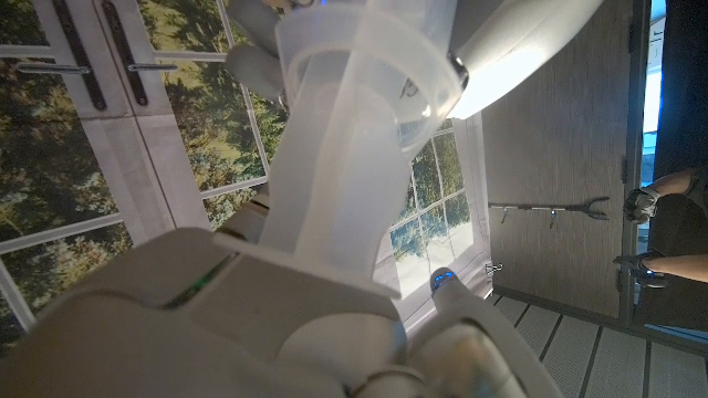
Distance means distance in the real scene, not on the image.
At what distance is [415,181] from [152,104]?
588 mm

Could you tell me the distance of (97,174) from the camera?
330 millimetres

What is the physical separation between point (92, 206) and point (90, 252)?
5.7 cm

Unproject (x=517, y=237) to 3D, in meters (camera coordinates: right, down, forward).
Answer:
(1.229, 0.209, 1.917)

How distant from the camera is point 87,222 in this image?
1.073 feet

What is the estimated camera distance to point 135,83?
0.346 metres

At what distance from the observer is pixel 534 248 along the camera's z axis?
6.051 feet

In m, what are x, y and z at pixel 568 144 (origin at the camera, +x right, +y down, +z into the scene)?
(1.282, -0.360, 1.515)

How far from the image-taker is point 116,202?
342mm

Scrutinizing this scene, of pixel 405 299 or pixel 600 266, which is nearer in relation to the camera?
pixel 405 299

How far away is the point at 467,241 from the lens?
898 mm

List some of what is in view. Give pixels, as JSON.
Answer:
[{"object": "person", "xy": [664, 221]}, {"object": "translucent plunger shaft", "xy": [331, 189]}]

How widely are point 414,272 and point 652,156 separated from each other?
1.522 metres

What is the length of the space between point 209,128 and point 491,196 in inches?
80.07

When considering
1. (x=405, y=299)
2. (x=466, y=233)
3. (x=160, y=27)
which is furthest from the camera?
(x=466, y=233)

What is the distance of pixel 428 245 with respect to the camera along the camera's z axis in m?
0.761

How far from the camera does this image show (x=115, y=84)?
335mm

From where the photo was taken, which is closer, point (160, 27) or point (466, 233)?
point (160, 27)
